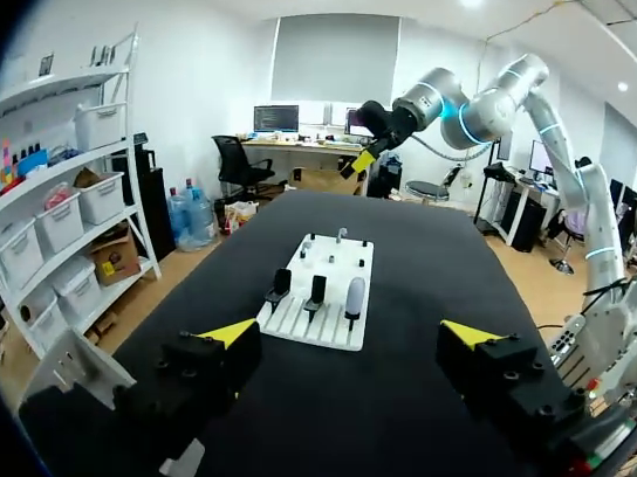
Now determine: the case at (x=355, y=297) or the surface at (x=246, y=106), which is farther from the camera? The surface at (x=246, y=106)
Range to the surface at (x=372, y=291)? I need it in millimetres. 416 millimetres
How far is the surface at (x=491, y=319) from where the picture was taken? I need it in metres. 0.333 metres
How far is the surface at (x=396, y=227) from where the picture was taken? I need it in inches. 25.7 inches
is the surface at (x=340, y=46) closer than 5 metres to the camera Yes
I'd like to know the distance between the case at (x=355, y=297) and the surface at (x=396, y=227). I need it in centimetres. 37.9 centimetres
